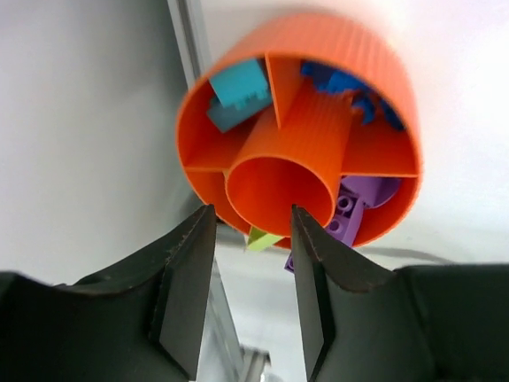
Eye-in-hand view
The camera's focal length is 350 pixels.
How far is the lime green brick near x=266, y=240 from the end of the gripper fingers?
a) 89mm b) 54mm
a

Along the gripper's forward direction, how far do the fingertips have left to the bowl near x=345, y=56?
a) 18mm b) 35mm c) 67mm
c

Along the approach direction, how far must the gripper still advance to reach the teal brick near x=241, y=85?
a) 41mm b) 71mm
b

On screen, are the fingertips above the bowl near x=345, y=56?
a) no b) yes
a

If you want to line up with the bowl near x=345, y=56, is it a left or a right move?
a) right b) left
a

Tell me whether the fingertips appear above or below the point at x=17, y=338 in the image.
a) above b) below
a

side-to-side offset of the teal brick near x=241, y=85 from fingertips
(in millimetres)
6mm to the left

